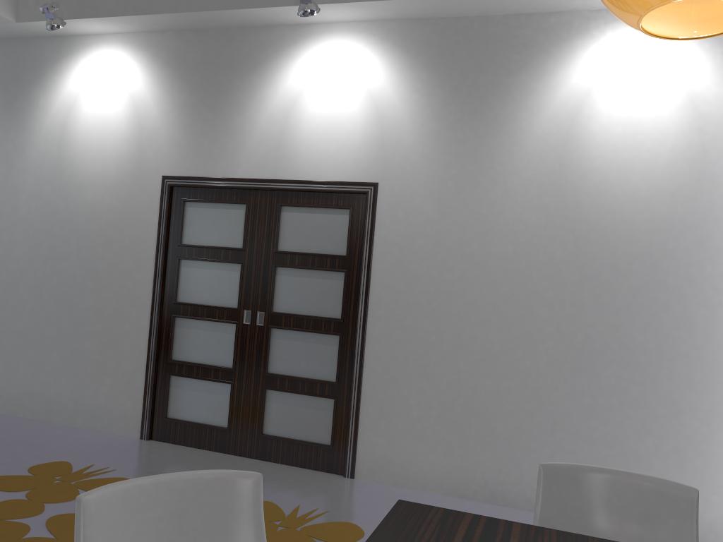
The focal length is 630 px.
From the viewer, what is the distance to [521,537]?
5.12 ft

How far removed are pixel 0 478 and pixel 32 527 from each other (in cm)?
82

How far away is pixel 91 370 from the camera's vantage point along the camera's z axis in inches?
198

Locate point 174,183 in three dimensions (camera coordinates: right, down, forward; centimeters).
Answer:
(-145, -68, 485)

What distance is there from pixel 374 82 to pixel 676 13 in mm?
3361

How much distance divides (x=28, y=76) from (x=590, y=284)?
4.82m

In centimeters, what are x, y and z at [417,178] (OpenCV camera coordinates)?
(38, -63, 427)

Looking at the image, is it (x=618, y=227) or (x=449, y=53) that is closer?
(x=618, y=227)

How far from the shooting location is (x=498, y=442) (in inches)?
159

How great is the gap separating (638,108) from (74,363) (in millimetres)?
4572

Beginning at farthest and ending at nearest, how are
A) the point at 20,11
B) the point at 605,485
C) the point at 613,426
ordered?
the point at 20,11, the point at 613,426, the point at 605,485

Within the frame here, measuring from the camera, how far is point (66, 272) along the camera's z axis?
514cm

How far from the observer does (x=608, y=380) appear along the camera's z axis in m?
3.86

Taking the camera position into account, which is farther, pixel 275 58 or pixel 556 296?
pixel 275 58

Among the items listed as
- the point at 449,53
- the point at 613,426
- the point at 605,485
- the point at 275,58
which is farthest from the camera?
the point at 275,58

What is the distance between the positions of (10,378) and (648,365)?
16.2ft

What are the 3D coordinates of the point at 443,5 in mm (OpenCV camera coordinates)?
(530, -1726, 4066)

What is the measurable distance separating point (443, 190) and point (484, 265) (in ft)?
1.88

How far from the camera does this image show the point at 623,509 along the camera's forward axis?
2.12 metres

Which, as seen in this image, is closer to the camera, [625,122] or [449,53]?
[625,122]

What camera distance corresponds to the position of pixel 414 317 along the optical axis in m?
4.24

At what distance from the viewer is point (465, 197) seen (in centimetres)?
416

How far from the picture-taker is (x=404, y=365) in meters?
4.25
